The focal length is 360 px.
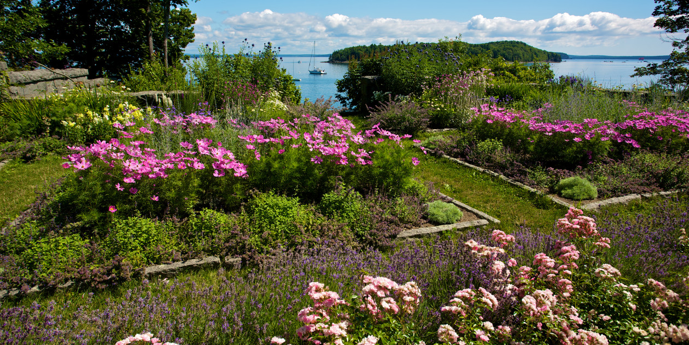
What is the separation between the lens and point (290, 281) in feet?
8.47

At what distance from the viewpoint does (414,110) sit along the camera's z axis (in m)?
7.63

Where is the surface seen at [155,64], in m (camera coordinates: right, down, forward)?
(-5.33, -3.04, 10.06)

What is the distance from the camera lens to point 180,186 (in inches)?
130

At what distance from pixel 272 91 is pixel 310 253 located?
624cm

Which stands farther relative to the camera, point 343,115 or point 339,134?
point 343,115

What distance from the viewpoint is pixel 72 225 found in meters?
2.95

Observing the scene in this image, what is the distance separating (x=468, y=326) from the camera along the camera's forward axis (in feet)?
5.69

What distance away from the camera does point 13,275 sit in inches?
99.2

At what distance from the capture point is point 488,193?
4945 millimetres

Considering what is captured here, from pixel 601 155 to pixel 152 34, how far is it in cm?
1792

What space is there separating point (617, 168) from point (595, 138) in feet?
1.69

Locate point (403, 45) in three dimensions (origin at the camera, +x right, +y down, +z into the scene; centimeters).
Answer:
(186, -397, 1120)

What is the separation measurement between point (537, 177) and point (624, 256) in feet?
7.60

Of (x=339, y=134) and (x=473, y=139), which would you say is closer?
(x=339, y=134)

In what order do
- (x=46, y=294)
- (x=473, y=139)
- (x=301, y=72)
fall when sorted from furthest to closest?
(x=301, y=72) → (x=473, y=139) → (x=46, y=294)

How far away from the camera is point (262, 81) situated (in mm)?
9305

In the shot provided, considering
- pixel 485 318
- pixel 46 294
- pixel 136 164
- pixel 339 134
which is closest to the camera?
pixel 485 318

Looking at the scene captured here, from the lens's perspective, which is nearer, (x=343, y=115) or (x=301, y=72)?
(x=343, y=115)

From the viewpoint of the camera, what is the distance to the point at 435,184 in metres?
5.18

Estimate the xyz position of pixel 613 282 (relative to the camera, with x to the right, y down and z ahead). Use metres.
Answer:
(1.53, 0.62, 2.03)

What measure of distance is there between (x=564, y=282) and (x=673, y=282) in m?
1.46

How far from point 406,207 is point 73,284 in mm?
2970
